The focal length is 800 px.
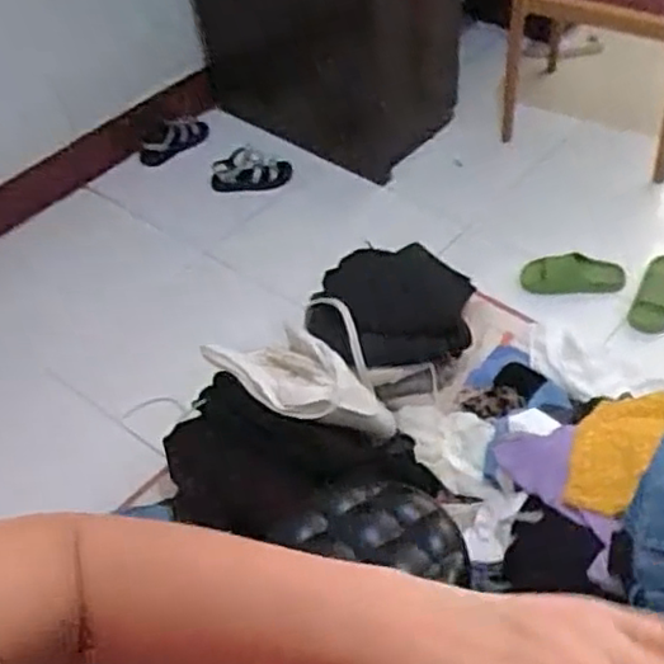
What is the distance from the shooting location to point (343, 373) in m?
1.504

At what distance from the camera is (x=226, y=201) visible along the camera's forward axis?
215.5cm

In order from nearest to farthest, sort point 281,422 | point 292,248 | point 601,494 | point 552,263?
1. point 601,494
2. point 281,422
3. point 552,263
4. point 292,248

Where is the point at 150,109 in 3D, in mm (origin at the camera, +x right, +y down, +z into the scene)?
(-512, -633, 2431)

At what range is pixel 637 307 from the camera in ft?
5.863

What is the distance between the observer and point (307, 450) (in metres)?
1.505

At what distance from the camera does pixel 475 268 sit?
6.719ft

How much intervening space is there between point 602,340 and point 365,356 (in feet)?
1.906

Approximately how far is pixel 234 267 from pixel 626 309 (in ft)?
3.174

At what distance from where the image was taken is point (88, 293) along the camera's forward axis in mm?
2101

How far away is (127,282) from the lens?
6.861 feet

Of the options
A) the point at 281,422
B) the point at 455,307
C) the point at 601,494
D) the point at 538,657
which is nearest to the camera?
the point at 538,657

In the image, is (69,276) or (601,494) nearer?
(601,494)

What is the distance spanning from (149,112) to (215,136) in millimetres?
243

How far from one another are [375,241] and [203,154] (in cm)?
55.5

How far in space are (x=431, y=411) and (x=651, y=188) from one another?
957 mm

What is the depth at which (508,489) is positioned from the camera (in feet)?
4.623

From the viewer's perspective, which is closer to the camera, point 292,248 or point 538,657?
point 538,657

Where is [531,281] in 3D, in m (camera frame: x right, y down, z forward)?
(0.474, -0.120, 1.872)

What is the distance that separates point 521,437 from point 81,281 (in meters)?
1.223

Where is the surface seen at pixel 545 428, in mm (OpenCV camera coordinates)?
(391, 178, 1431)

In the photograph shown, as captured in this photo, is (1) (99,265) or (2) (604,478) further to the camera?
(1) (99,265)

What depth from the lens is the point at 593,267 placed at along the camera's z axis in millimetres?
1821
